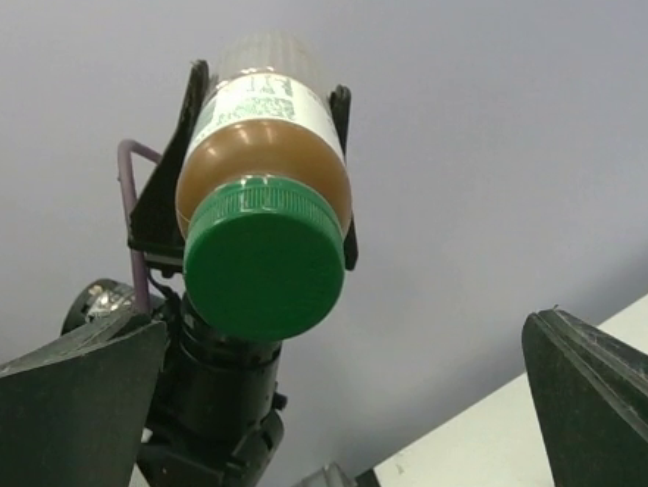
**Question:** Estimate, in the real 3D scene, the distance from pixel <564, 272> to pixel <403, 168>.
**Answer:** 25.2 cm

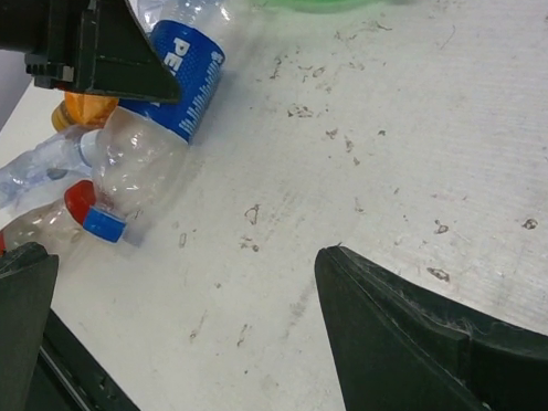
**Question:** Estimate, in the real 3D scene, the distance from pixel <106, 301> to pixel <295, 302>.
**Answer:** 16.4 cm

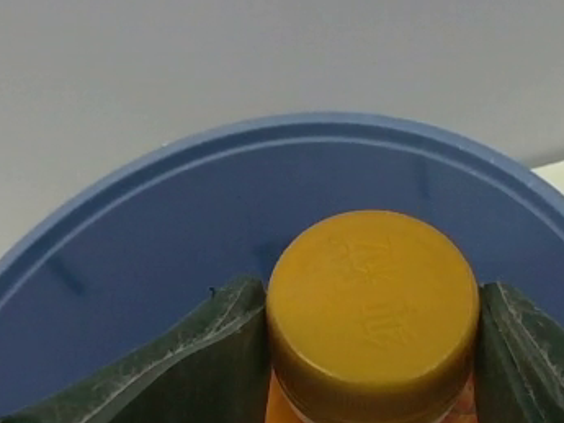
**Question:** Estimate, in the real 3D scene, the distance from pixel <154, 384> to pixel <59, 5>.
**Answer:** 37.6 cm

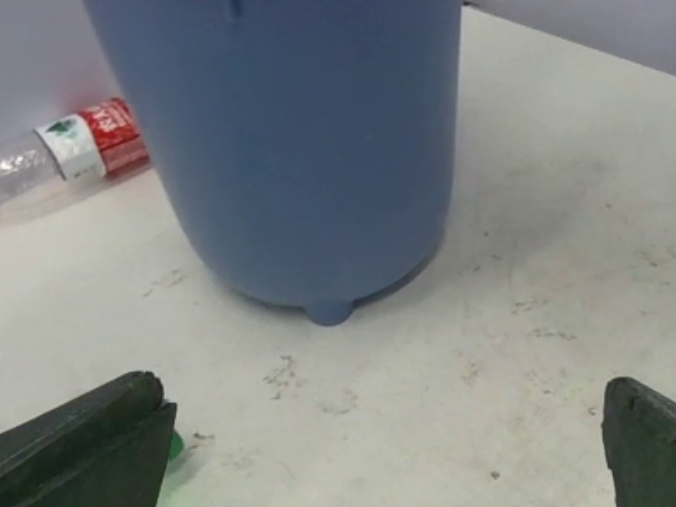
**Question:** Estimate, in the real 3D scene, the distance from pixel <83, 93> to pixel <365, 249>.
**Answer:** 36.9 cm

